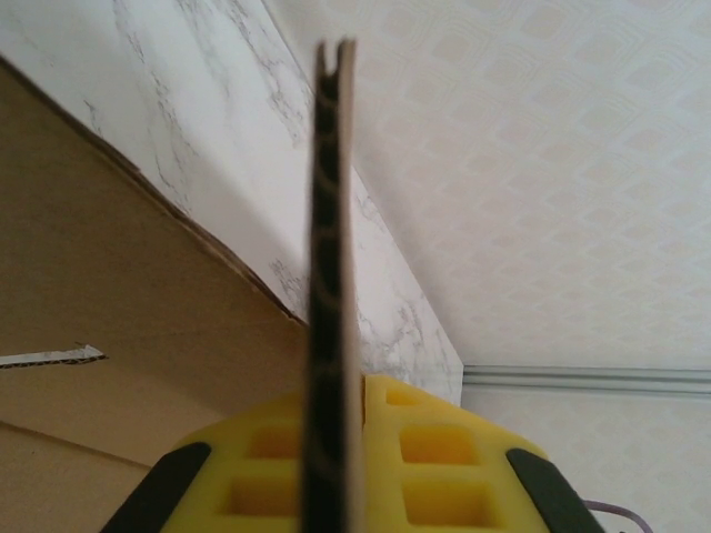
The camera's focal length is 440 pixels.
**What's the range from the camera to the spot at column 510, row 170?**
Roughly 0.444 metres.

**What's the range from the camera to the spot at column 102, row 369?**
Roughly 0.196 metres.

**What's the range from the camera to the spot at column 218, row 244?**
Roughly 0.271 metres.

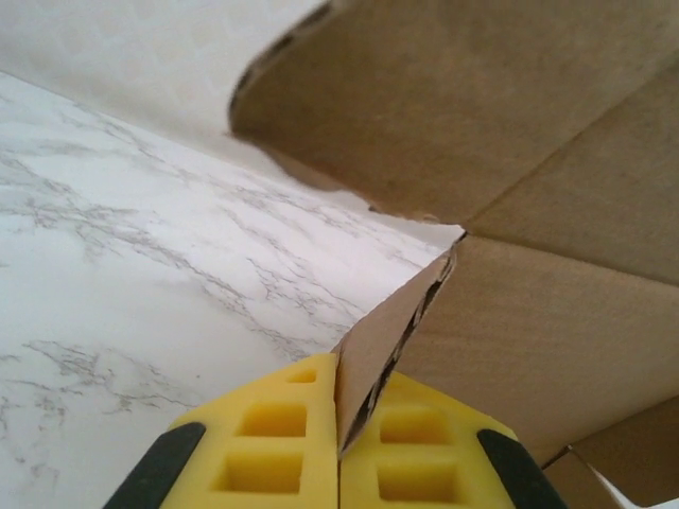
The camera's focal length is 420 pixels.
**What's the range from the camera to the spot at column 474, row 333?**
Roughly 0.098 metres.

**What's the range from the camera to the spot at column 54, row 84?**
Roughly 0.487 metres.

**What's the range from the camera to the spot at column 507, row 326?**
Roughly 0.099 metres.

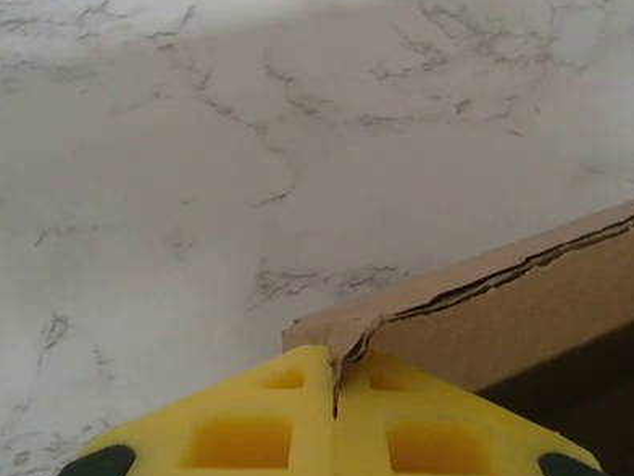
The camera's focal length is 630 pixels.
**What's the range from the camera to the spot at column 162, row 378?**
Roughly 0.253 metres.

**What's the range from the camera to the spot at column 468, row 155?**
Roughly 0.326 metres.

**What's the range from the camera to the spot at column 52, row 258?**
Roughly 0.251 metres.

